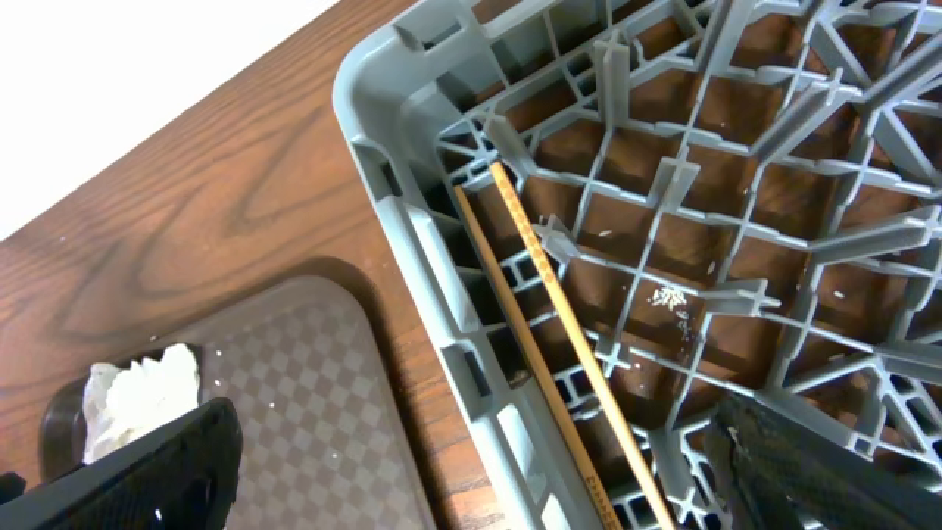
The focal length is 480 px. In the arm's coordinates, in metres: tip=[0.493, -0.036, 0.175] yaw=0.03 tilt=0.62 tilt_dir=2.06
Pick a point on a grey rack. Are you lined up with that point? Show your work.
Grey rack: pixel (439, 75)
Going straight down, the gripper lands at: (564, 364)
Gap right in the image ≈ -0.053 m
Gap up in the image ≈ 0.145 m
Image right, in the arm's axes = (cos(yaw), sin(yaw)) = (cos(0.03), sin(0.03)) = (1.000, 0.030)
Image up, in the arm's axes = (-sin(yaw), cos(yaw)) = (-0.030, 1.000)
Move = gap right * image right + gap up * image up = -0.053 * (1.000, 0.030) + 0.145 * (-0.030, 1.000) = (-0.057, 0.143) m
Goal = tip + move = (0.493, -0.036) + (-0.057, 0.143) = (0.436, 0.107) m
Length of the move = sqrt((-0.057)^2 + 0.143^2) = 0.154 m
Lined up (within 0.02 m)? 0.154 >= 0.02, so no
